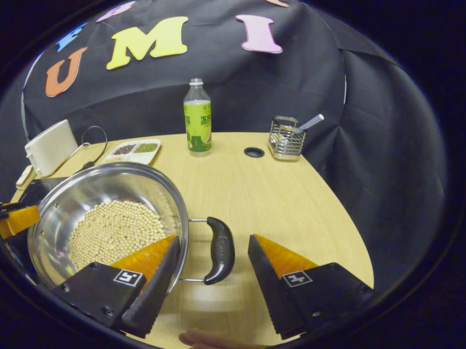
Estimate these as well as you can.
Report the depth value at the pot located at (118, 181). Roughly 0.232 metres
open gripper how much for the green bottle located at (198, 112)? Roughly 0.060 metres
